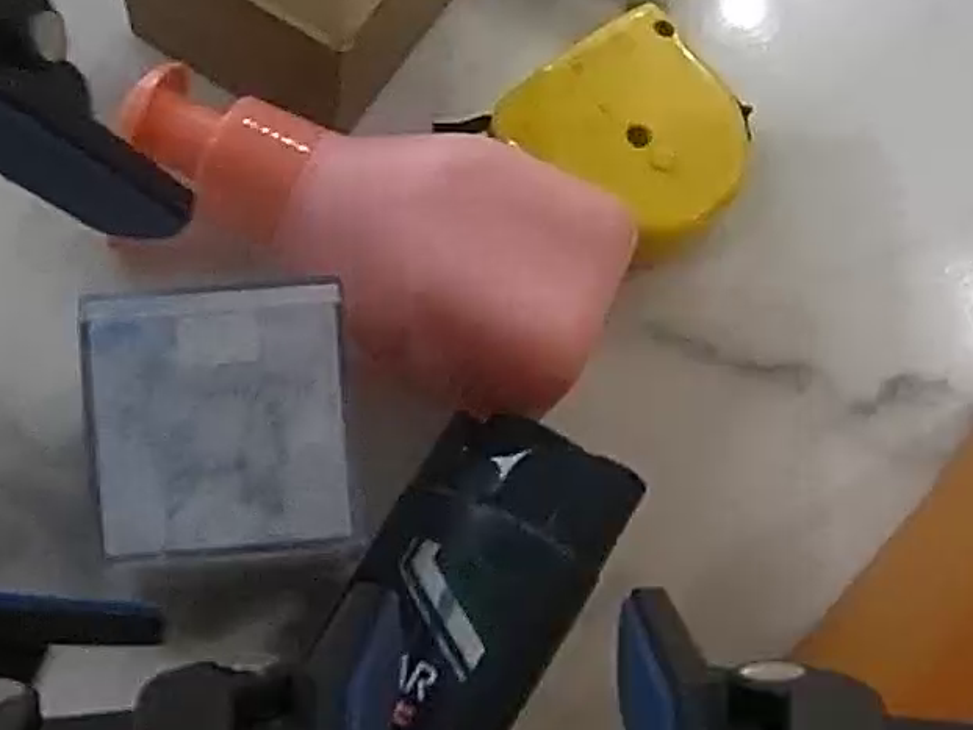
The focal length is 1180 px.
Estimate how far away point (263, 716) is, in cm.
9.9
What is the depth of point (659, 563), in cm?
24.2
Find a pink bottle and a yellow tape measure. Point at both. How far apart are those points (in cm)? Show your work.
Pink bottle: at (474, 263), depth ≈ 20.9 cm
Yellow tape measure: at (631, 114), depth ≈ 25.0 cm
Offset in the image plane ≈ 4.8 cm
Depth offset = 25.0 - 20.9 = 4.1 cm
Total distance = sqrt(offset in the image plane^2 + depth offset^2) = sqrt(4.8^2 + 4.1^2) = 6.3 cm
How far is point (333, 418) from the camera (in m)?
0.19
